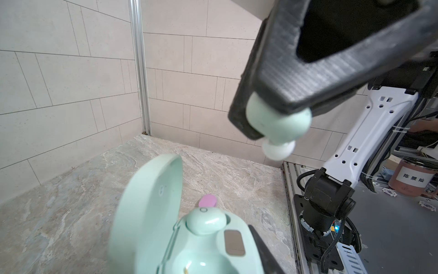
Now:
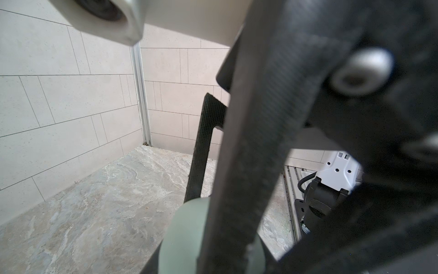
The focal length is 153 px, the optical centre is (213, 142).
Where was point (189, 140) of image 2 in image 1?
[190, 131]
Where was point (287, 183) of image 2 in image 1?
[286, 179]
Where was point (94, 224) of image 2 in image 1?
[92, 210]
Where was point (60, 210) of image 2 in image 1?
[57, 194]
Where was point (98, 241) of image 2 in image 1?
[96, 226]
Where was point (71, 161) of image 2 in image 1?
[68, 146]
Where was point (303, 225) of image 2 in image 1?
[302, 219]
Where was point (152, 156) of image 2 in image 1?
[151, 145]
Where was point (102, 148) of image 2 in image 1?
[101, 135]
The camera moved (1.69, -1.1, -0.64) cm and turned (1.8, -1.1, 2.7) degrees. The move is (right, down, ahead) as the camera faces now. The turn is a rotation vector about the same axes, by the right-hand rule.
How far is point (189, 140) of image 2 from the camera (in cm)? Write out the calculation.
In image 1: (190, 131)
Lens distortion: small
Corrected for the turn = (190, 131) rotated by (-1.8, 1.1, -2.7) degrees = (193, 137)
Parallax in x = 193 - 189 = 4 px, too small to triangulate
Estimated depth ≈ 80.7 cm
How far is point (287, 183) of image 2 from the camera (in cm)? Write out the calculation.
In image 1: (286, 179)
Lens distortion: small
Corrected for the turn = (286, 179) rotated by (-1.8, 1.1, -2.7) degrees = (292, 181)
Parallax in x = 292 - 287 = 5 px, too small to triangulate
Estimated depth ≈ 58.0 cm
